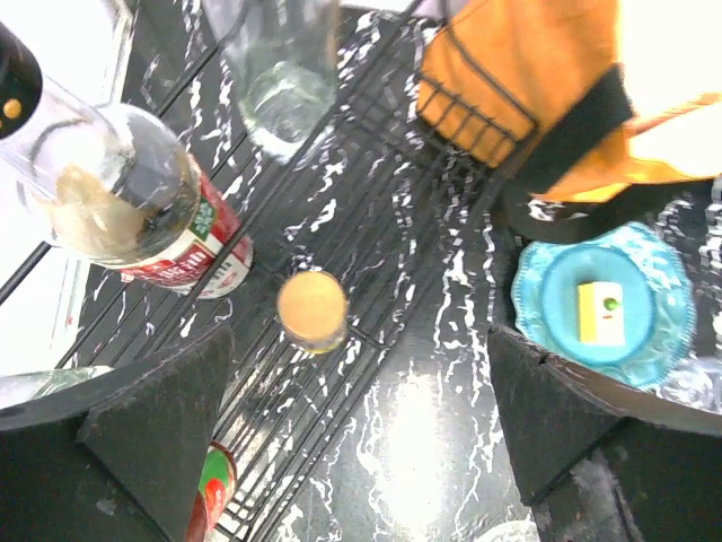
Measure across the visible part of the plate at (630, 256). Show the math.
True size ~ 20.9 cm
Edges: (521, 255), (694, 330)
Size in pixels = sqrt((694 - 521)**2 + (330 - 255)**2) = 189 px
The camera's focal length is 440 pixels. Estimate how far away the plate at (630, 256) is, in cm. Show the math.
Depth = focal length * true size / size in pixels = 440 * 20.9 / 189 = 48.7 cm
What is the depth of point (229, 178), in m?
0.491
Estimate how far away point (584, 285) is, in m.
0.481
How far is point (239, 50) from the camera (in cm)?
24.8
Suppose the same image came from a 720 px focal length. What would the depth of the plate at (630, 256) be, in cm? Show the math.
Depth = focal length * true size / size in pixels = 720 * 20.9 / 189 = 79.6 cm
